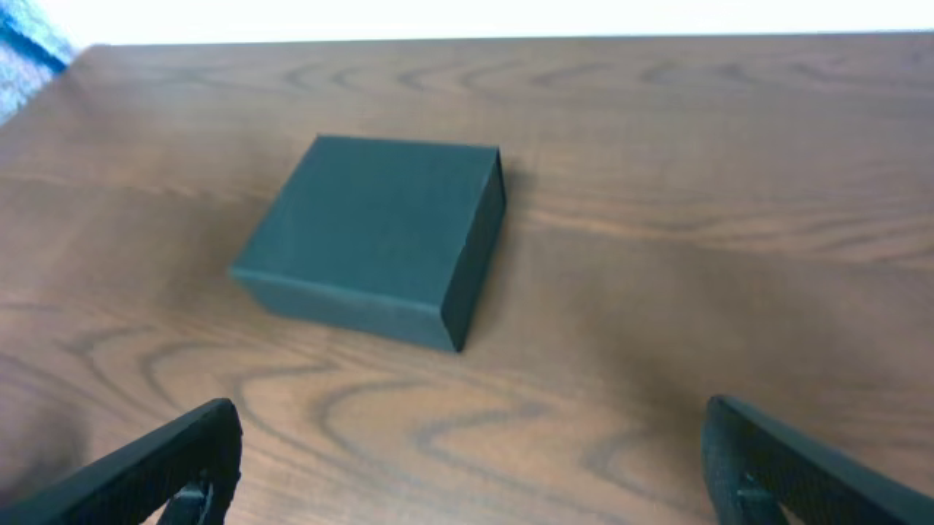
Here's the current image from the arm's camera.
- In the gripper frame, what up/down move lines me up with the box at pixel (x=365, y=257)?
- Go 3.5 inches down.
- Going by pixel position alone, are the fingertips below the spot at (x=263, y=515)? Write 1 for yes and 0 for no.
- 0.
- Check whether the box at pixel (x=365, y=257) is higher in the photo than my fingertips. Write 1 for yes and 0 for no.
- 1.
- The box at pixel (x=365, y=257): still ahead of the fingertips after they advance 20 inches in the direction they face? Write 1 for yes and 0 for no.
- 0
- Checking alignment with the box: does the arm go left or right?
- Going by the photo, left.
